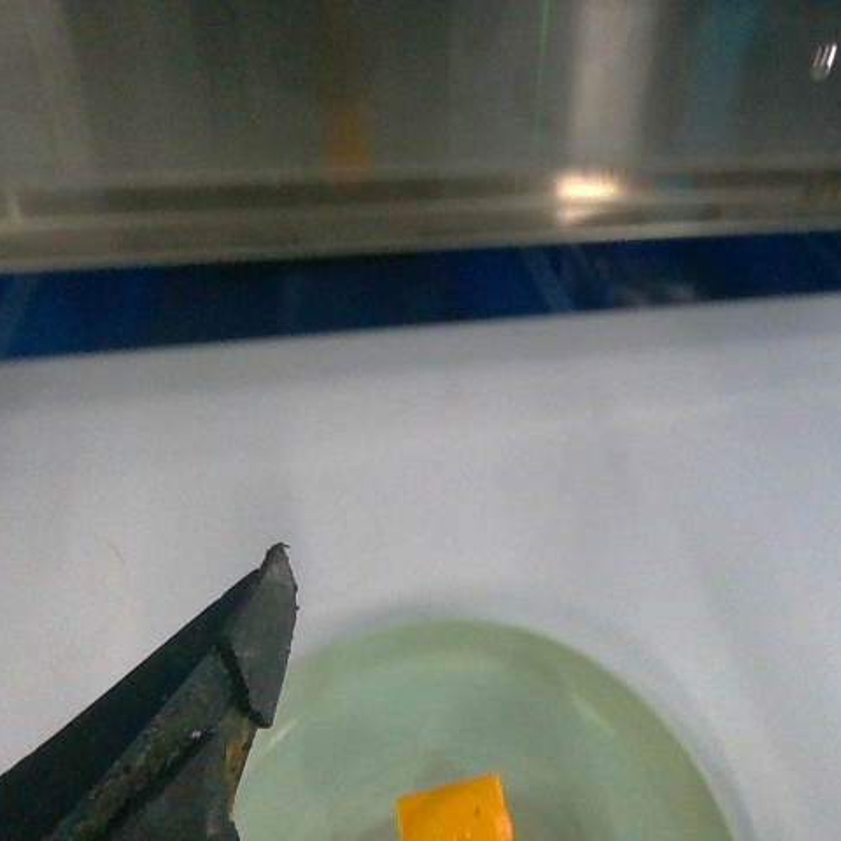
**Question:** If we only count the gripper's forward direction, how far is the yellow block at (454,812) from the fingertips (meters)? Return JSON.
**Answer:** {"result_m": 0.04}

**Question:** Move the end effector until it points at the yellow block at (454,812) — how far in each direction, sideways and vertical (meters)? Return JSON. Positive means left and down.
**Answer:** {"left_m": 0.02, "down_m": 0.11}

